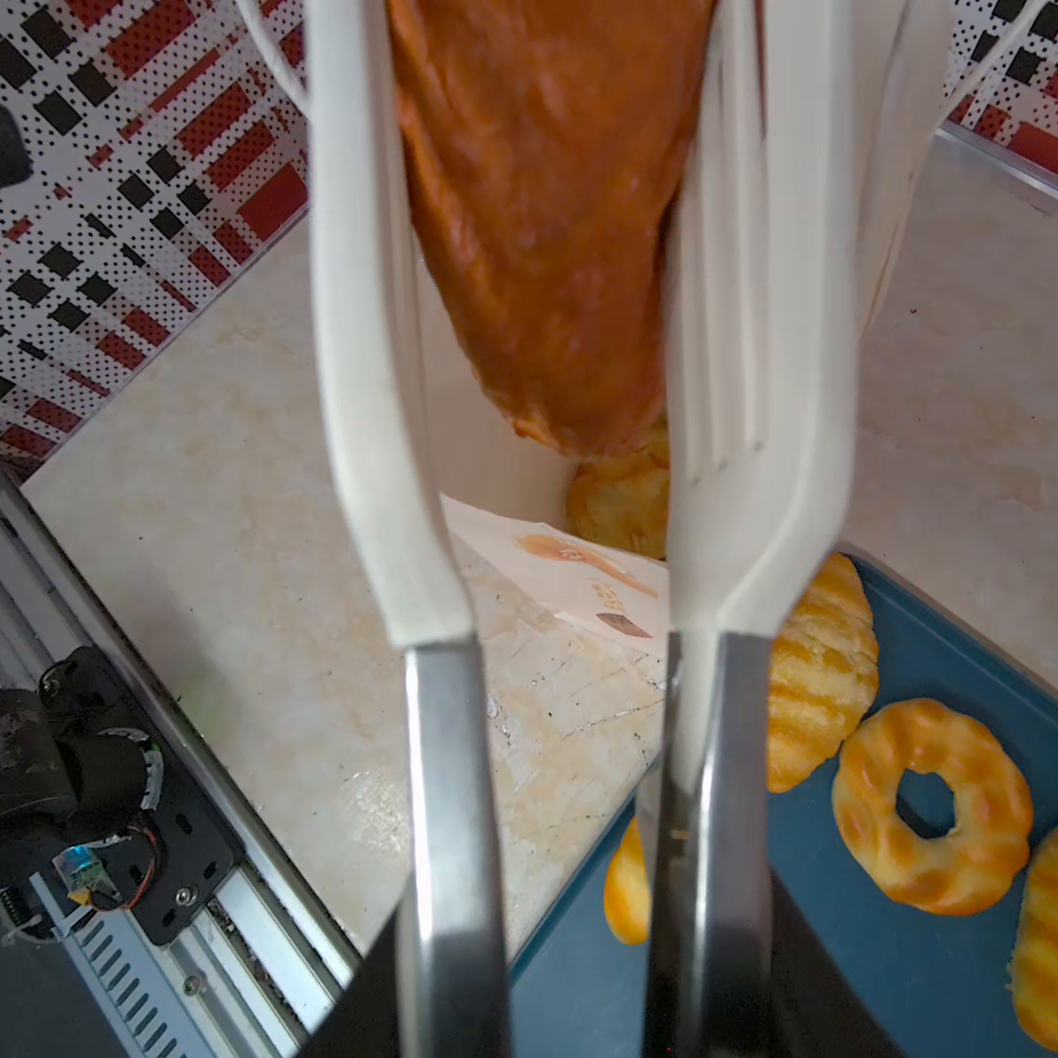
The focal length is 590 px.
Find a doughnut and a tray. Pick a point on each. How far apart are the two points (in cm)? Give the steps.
Doughnut: pixel (945, 875), depth ≈ 32.3 cm
Tray: pixel (921, 964), depth ≈ 33.4 cm
Offset in the image plane ≈ 5.4 cm
Depth offset = 33.4 - 32.3 = 1.1 cm
Total distance = √(offset in the image plane² + depth offset²) = √(5.4² + 1.1²) = 5.5 cm
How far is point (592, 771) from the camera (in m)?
0.387
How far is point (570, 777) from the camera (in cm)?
38.8
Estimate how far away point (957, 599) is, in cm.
39.2
